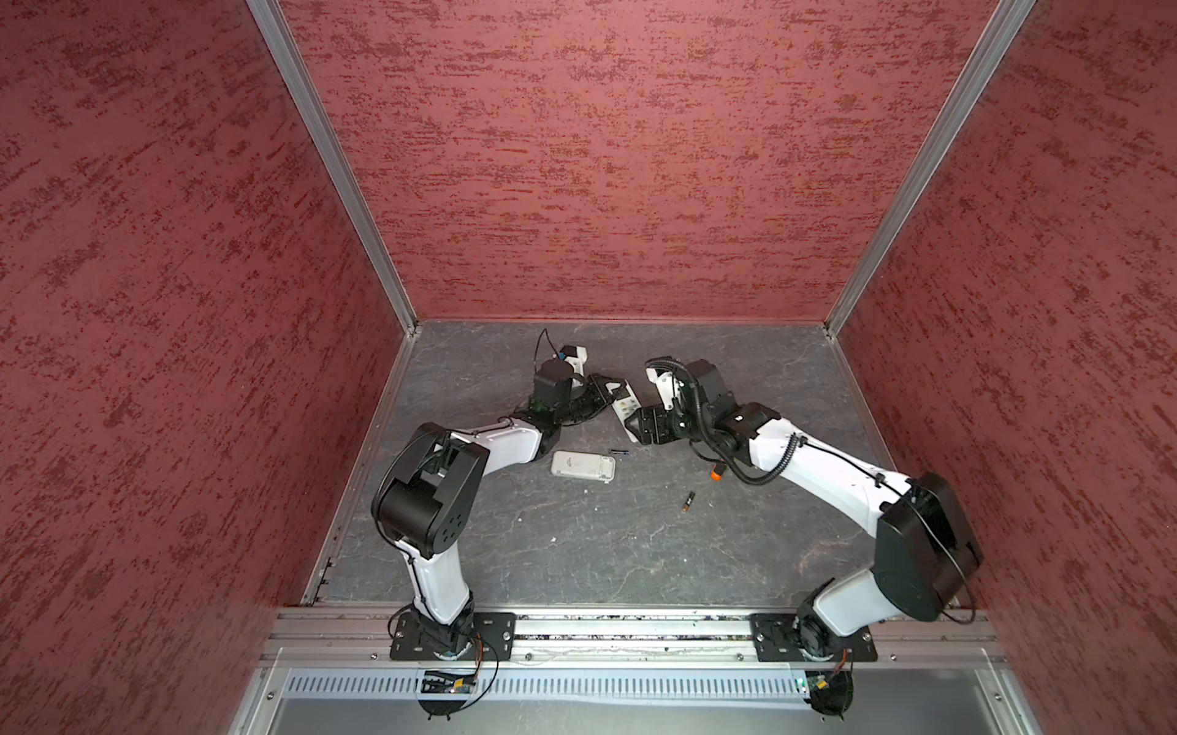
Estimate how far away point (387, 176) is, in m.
0.951
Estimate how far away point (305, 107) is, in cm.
82.3
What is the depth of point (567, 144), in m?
0.885
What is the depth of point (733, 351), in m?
1.184
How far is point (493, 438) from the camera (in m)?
0.588
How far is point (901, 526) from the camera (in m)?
0.431
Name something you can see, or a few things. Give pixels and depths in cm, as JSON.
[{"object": "aluminium front rail frame", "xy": [289, 637], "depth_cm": 77.2}]
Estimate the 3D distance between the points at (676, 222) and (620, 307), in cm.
30.1
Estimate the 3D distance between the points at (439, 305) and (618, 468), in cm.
69.1
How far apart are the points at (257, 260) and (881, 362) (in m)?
1.304
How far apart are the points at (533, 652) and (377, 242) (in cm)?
93.2
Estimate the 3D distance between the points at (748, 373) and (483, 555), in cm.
74.7
